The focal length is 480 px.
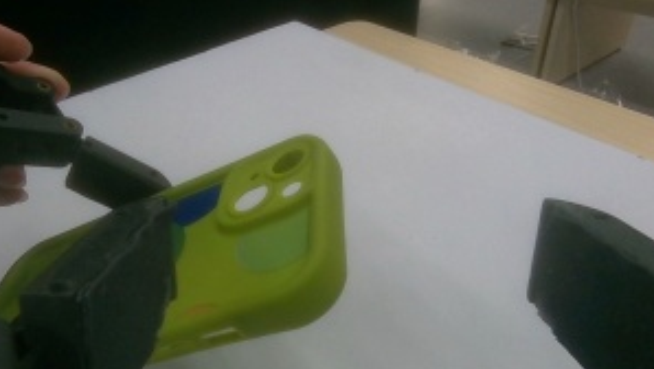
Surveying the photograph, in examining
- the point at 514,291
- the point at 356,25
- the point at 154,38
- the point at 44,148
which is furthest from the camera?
the point at 154,38

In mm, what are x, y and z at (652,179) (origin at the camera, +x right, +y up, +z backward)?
(207, 3, -309)

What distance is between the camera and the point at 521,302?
23.9 centimetres

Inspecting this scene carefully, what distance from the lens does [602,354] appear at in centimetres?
8.2

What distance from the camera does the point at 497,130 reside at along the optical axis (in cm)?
36.4

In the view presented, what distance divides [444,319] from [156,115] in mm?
299

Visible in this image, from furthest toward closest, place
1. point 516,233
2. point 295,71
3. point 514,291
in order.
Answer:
point 295,71, point 516,233, point 514,291

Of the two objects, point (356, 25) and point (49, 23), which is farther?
point (49, 23)

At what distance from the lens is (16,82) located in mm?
176

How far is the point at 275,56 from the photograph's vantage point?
492mm

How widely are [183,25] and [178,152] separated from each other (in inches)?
25.72

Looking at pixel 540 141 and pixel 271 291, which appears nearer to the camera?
pixel 271 291

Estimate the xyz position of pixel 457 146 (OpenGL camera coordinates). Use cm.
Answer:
(9.5, 2.8, -35.1)

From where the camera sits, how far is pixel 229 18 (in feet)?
3.291

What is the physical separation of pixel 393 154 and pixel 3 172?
0.242 meters

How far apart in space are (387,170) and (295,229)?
0.662ft

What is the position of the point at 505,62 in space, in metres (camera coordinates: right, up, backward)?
(0.707, 0.482, -1.920)

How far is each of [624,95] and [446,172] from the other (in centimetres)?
167.7

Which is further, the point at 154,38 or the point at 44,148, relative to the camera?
the point at 154,38

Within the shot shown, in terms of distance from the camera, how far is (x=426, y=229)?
28.4 cm

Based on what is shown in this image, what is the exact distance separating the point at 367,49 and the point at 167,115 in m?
0.213

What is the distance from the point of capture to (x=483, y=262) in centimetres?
26.1

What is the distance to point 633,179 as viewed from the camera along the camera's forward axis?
0.310 m
